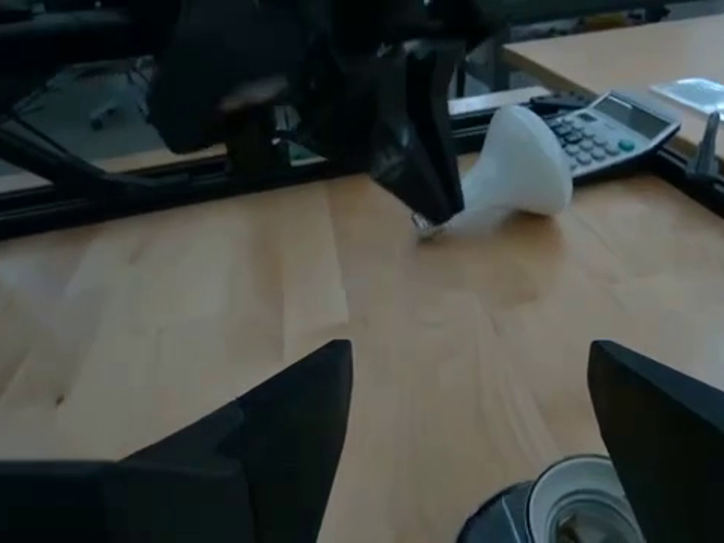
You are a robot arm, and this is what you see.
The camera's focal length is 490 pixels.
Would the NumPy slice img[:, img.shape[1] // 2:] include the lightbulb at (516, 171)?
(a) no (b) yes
b

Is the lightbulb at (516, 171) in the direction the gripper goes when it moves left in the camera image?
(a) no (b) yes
a

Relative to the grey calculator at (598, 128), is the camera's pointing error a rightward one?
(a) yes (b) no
b

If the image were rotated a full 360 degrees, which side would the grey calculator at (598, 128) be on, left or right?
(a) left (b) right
b

